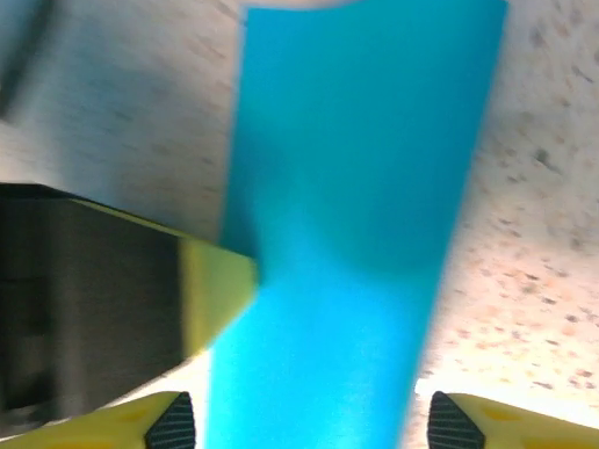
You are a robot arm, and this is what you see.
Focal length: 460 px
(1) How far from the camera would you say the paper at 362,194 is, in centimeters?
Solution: I'd say 14.7cm.
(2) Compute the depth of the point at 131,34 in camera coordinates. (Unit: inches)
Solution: Its depth is about 6.8in.
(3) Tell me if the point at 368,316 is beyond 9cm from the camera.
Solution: yes
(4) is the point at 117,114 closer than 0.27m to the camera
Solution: yes
